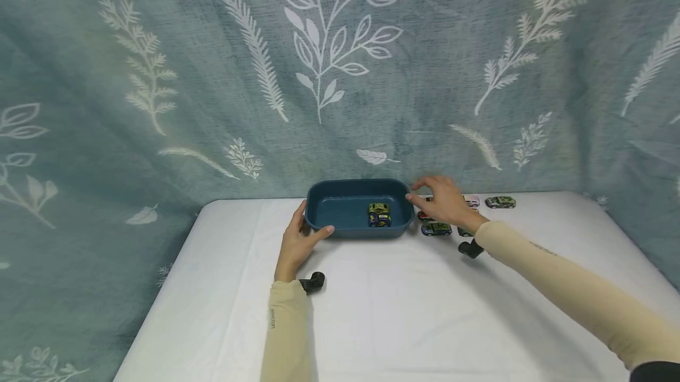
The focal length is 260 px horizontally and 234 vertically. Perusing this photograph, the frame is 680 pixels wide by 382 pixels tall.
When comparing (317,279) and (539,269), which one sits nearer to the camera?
(539,269)

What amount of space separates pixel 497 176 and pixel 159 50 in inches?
28.85

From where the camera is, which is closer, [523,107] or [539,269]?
[539,269]

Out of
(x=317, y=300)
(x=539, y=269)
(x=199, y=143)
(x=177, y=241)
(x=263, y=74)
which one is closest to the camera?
(x=539, y=269)

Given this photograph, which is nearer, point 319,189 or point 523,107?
point 523,107

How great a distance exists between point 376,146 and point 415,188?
0.142m

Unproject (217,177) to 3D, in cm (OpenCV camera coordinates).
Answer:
(-29.6, -3.6, 68.1)

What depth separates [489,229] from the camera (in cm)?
43.2

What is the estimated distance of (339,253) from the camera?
1.927 ft

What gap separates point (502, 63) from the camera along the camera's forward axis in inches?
16.35

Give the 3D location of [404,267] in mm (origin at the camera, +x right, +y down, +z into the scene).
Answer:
(152, 180, 552)

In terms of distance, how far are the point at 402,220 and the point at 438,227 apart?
0.083m

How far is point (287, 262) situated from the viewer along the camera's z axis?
515mm

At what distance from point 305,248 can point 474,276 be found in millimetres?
343

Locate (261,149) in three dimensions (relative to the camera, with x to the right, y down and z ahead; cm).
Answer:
(-15.7, -10.1, 58.3)

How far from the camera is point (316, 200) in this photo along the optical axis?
2.272ft

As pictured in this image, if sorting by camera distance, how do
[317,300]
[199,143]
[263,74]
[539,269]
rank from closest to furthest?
[539,269] < [263,74] < [317,300] < [199,143]

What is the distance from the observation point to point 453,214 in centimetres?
48.6

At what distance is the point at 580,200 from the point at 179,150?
0.949 m

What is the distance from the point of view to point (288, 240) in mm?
544

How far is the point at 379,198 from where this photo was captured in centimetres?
68.3

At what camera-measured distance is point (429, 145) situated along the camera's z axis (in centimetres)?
56.9

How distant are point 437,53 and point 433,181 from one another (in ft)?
0.863
